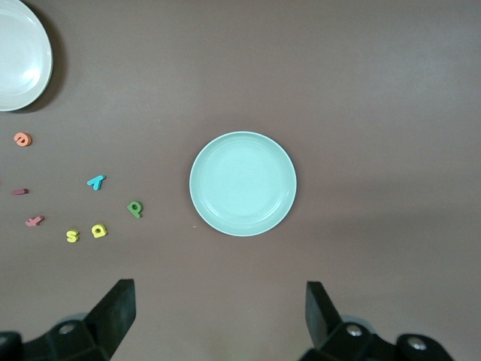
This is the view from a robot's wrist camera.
| the round pale mint-green plate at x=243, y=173 left-right offset from the jaws | Right 1.6 cm |
| the round pale mint-green plate camera depth | 55.6 cm |
